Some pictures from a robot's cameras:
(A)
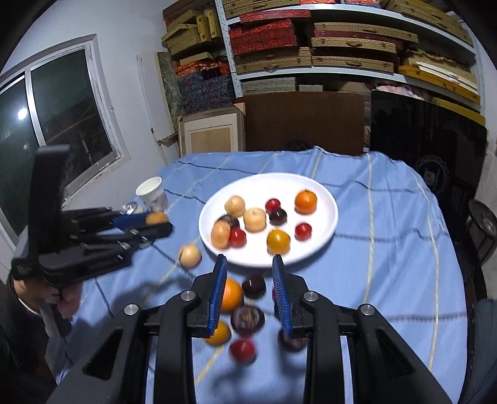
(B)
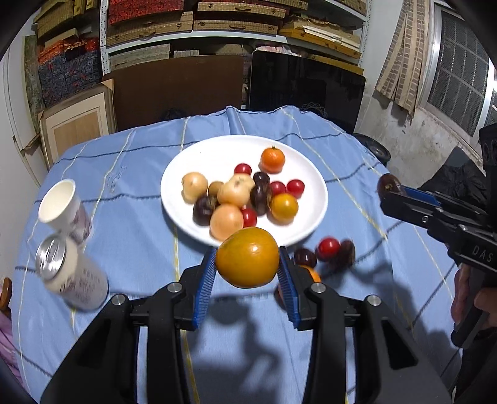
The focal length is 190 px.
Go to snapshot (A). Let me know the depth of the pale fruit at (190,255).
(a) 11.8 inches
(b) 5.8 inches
(a) 11.8 inches
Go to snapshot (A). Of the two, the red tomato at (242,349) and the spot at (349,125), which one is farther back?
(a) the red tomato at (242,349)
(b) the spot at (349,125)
(b) the spot at (349,125)
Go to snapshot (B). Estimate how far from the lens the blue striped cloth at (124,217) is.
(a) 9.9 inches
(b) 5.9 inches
(a) 9.9 inches
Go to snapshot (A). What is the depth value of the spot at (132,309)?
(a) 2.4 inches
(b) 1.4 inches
(a) 2.4 inches
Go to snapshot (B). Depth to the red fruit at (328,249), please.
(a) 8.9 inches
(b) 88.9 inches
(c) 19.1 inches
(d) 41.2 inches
(a) 8.9 inches
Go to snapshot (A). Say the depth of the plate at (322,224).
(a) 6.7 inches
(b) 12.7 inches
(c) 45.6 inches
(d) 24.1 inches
(b) 12.7 inches
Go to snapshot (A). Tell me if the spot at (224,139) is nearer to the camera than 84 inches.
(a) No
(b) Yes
(b) Yes
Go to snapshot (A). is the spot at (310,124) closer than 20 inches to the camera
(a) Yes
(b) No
(b) No
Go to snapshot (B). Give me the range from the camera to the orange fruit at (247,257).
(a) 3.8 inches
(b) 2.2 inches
(a) 3.8 inches
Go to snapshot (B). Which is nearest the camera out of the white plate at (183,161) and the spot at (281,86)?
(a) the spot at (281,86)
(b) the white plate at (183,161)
(b) the white plate at (183,161)
